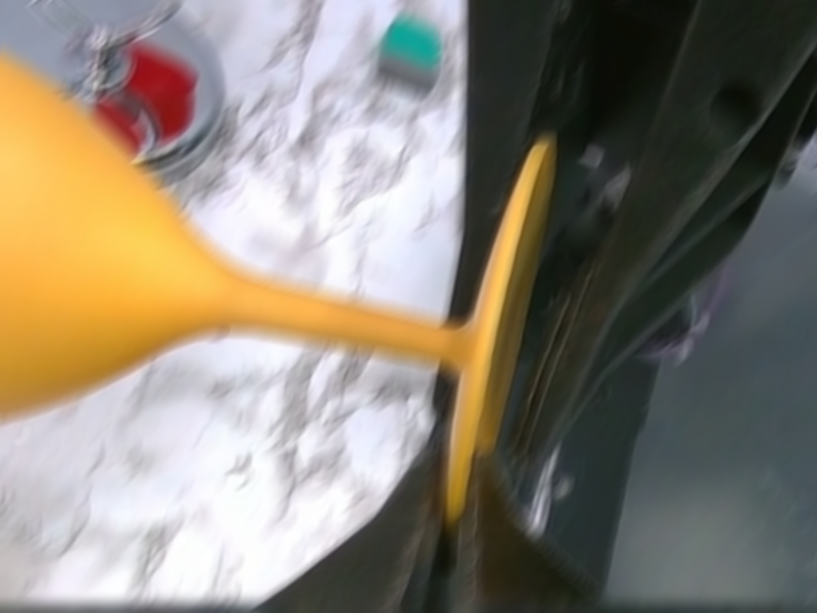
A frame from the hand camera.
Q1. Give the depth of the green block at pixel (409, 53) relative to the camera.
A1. approximately 59.4 cm

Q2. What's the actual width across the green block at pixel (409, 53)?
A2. approximately 4.8 cm

